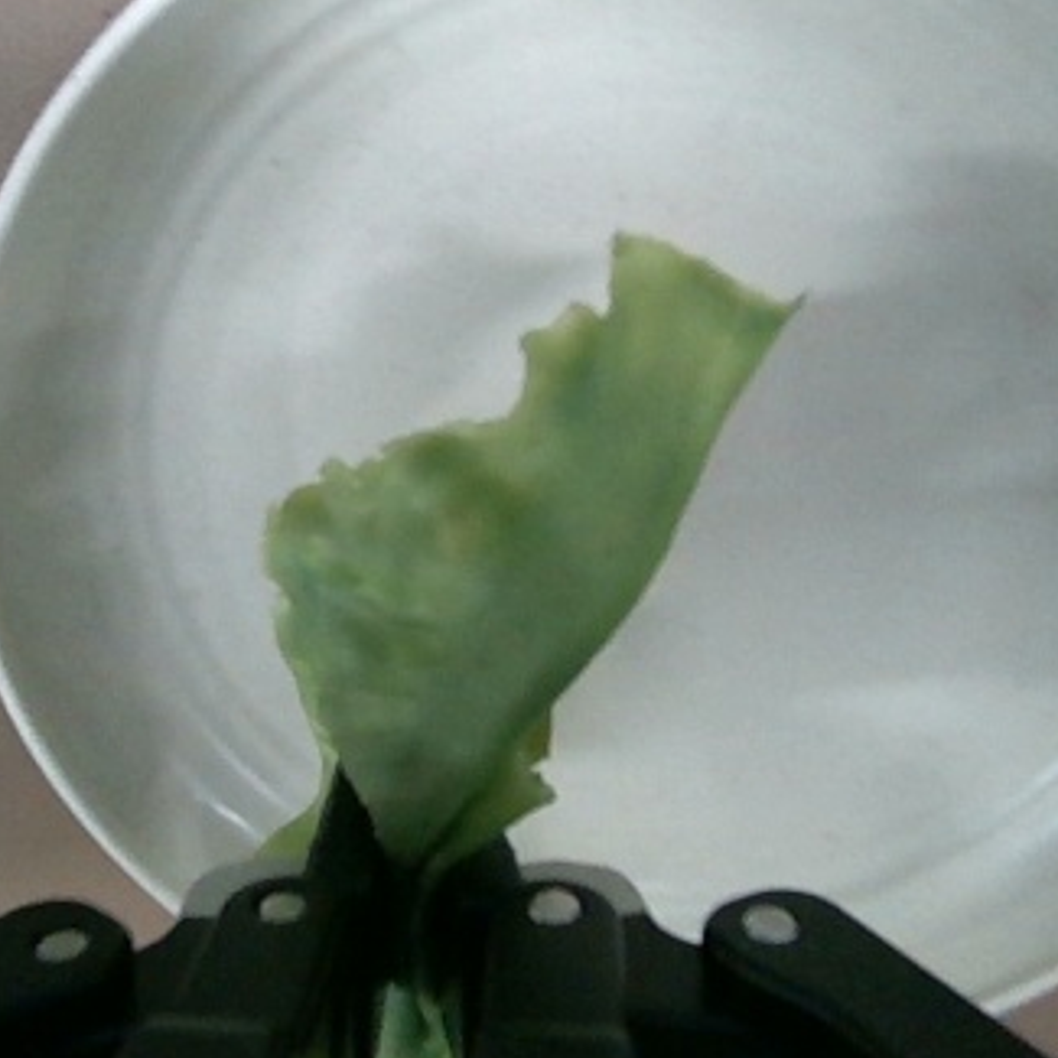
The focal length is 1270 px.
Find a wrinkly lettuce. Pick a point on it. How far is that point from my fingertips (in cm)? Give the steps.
Where the fingertips would meet: pixel (419, 849), depth: about 16.4 cm
Wrinkly lettuce: pixel (457, 571), depth: about 13.1 cm
Forward = object depth - fingertip depth = 13.1 - 16.4 = -3.3 cm
Right of the fingertips: about 0.6 cm
Down from the fingertips: about -4.2 cm
Total distance = sqrt(forward^2 + right^2 + down^2) = sqrt((-3.3)^2 + 0.6^2 + (-4.2)^2) = 5.4 cm
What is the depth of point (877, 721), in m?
0.200
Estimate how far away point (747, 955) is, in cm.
10.6
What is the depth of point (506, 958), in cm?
10.8
